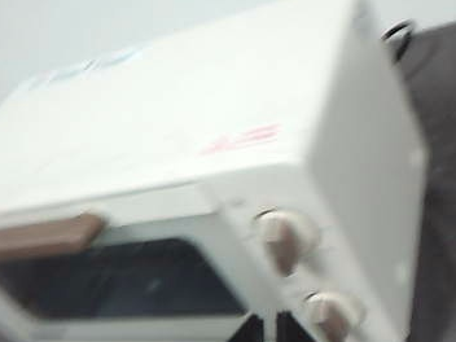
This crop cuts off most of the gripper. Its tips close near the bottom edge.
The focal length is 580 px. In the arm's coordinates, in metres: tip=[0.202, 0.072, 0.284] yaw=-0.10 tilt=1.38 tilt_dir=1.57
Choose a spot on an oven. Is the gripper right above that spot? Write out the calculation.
Oven: at (193, 182)
Going straight down, the gripper lands: below the picture
Offset right in the picture ~ -0.072 m
Offset up in the picture ~ 0.182 m
Picture right, in the arm's axes = (cos(yaw), sin(yaw)) = (cos(-0.10), sin(-0.10)) = (0.995, -0.100)
Picture up, in the arm's axes = (-sin(yaw), cos(yaw)) = (0.100, 0.995)
Move = offset right * picture right + offset up * picture up = -0.072 * (0.995, -0.100) + 0.182 * (0.100, 0.995) = (-0.053, 0.188) m
New position = tip + move = (0.202, 0.072) + (-0.053, 0.188) = (0.149, 0.260) m
Distance to move = sqrt((-0.053)**2 + 0.188**2) = 0.195 m
Lined up (within 0.02 m)? 0.195 >= 0.02, so no
